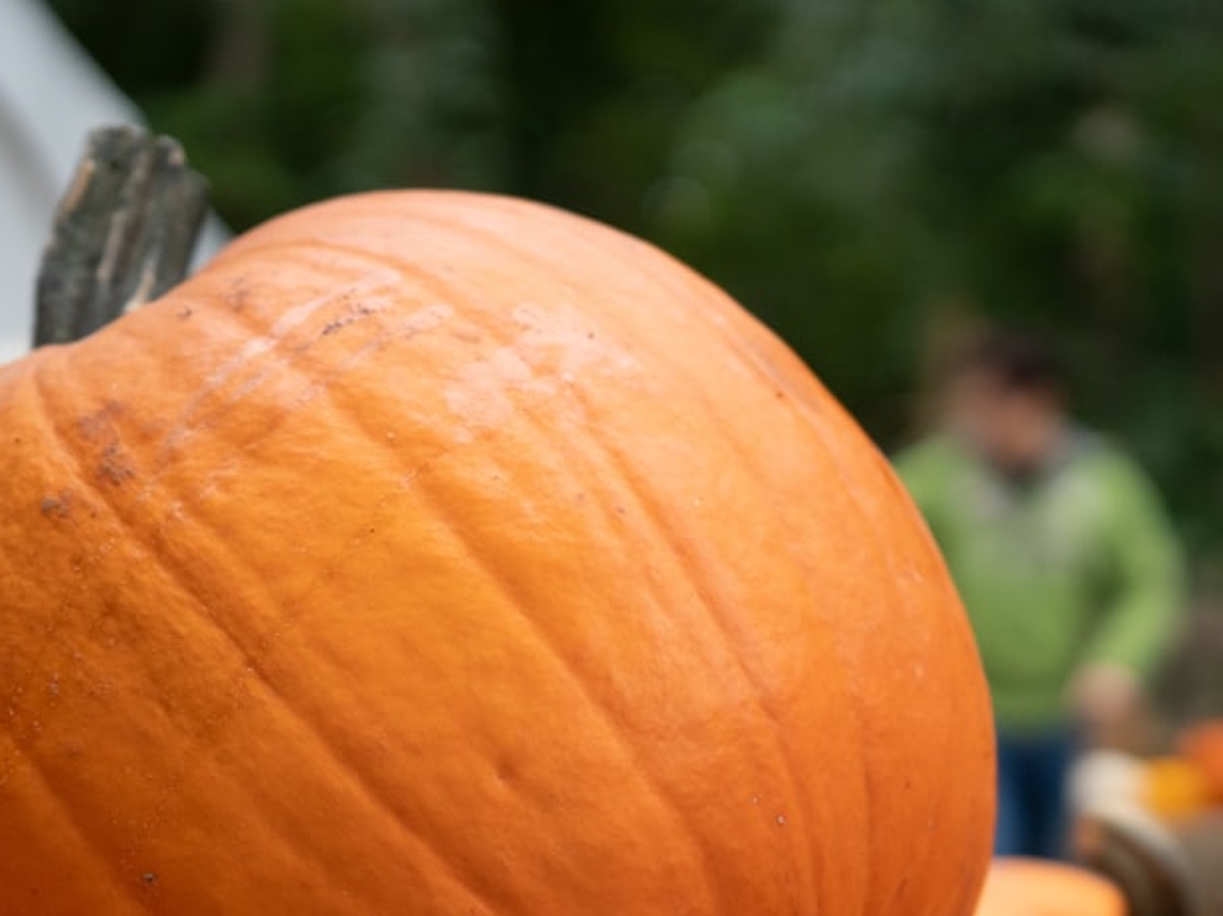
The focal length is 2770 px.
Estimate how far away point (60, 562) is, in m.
2.29
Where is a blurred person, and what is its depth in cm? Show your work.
Pixel: (1047, 570)
Edge pixels: (1008, 329), (1067, 855)
Span in pixels = √((1067 - 1008)² + (855 - 329)²) = 529 px
True span ≈ 92.8 cm
Depth = focal length × true span / span in pixels = 2770 × 92.8 / 529 = 485.9 cm
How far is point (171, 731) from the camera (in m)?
2.27
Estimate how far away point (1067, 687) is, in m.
4.92
